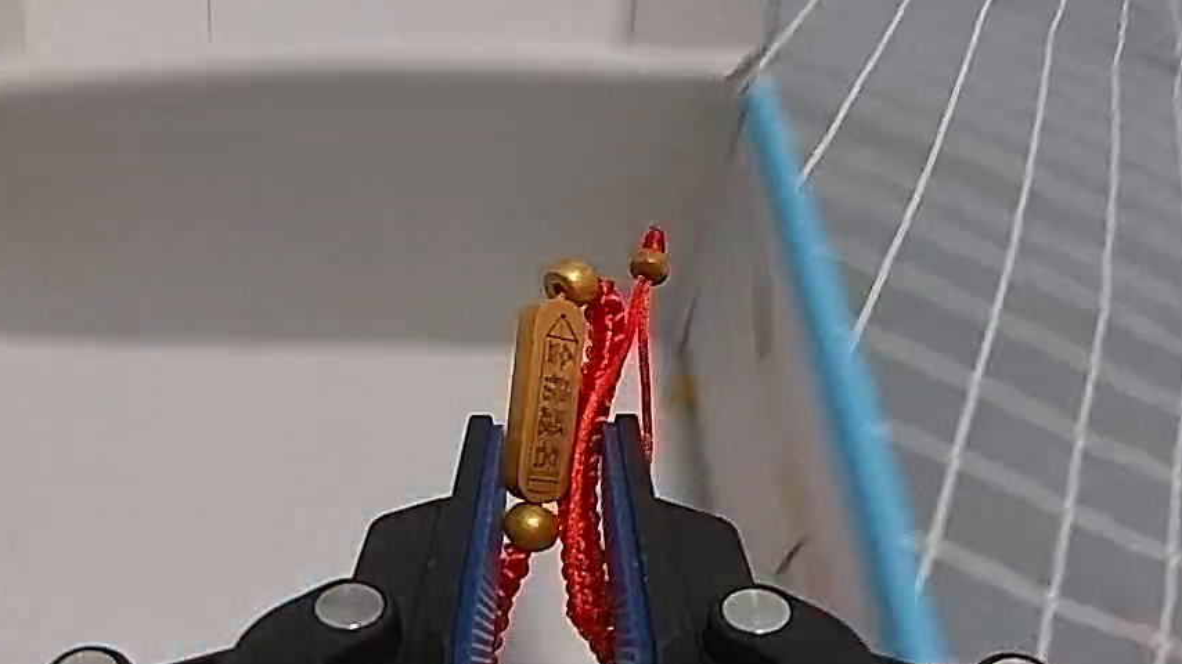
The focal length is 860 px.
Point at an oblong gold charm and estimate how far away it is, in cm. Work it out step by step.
Position in the image: (550, 336)
Endpoints: (530, 501), (556, 296)
Apparent span = sqrt((556 - 530)**2 + (501 - 296)**2) = 207 px
True span ~ 3.1 cm
Distance = focal length * true span / apparent span = 860 * 3.1 / 207 = 12.9 cm
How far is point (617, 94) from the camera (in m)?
0.22
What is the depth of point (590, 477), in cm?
11.9
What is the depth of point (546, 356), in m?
0.12
